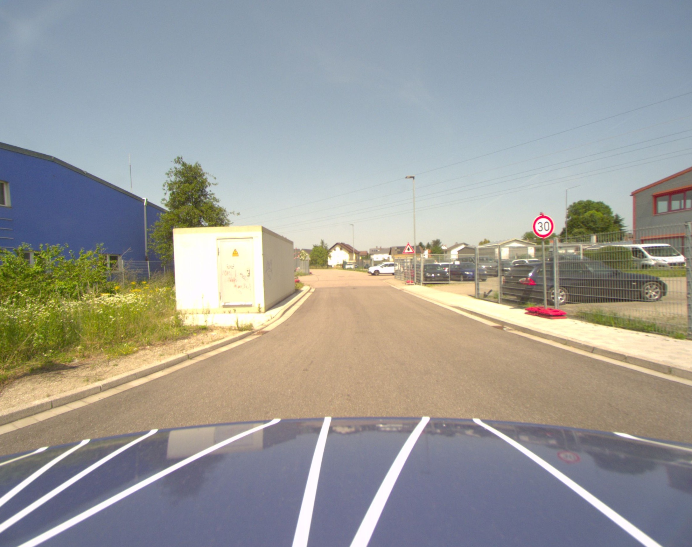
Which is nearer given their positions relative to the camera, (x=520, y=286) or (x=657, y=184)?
(x=520, y=286)

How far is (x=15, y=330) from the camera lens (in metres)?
4.79

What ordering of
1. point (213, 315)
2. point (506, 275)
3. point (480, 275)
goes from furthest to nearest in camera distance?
point (480, 275)
point (506, 275)
point (213, 315)

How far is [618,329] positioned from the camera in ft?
21.8

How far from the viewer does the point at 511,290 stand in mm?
9930

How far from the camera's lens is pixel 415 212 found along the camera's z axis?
2049 centimetres

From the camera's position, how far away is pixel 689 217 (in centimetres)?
2159

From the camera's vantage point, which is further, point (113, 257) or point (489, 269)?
point (113, 257)

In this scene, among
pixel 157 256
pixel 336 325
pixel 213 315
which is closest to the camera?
pixel 336 325

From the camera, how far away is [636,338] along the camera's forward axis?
20.3ft

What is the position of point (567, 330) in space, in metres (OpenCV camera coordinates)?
(5.16, 1.33, 7.14)

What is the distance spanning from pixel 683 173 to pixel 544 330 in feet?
82.8

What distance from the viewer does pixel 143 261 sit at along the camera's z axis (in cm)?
2150

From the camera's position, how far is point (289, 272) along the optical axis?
14376 millimetres

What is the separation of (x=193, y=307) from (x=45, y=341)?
410 centimetres

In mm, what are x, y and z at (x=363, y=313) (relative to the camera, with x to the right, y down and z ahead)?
(586, 1417, 10300)

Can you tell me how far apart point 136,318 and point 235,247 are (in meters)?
3.50

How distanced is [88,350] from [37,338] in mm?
1224

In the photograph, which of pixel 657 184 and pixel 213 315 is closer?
pixel 213 315

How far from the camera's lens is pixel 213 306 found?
9.34m

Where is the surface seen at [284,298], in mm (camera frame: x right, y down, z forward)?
(-2838, 1132, 13142)

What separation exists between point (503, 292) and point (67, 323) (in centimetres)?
1213

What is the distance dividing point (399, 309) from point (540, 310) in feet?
14.6
